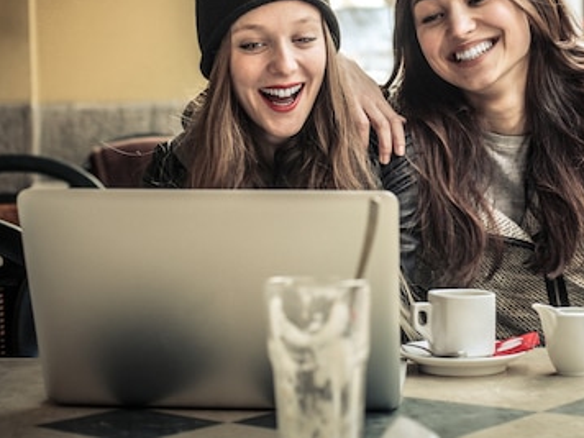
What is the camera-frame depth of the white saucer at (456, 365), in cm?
179.4
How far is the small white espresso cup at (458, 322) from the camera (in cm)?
185.2
